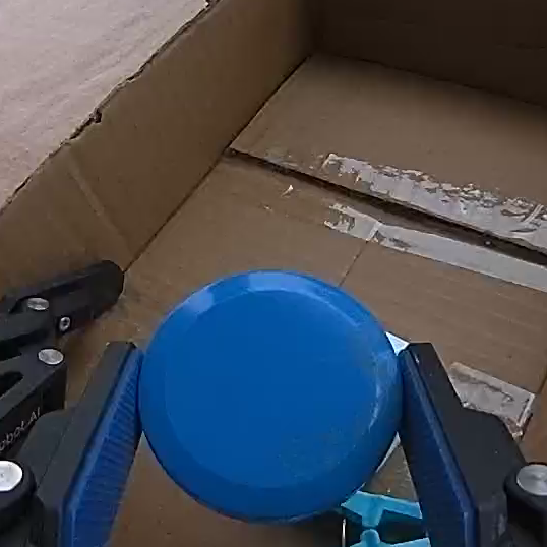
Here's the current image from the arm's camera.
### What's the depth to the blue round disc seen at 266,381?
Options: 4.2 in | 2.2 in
4.2 in

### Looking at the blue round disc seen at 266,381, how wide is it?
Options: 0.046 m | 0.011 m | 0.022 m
0.046 m

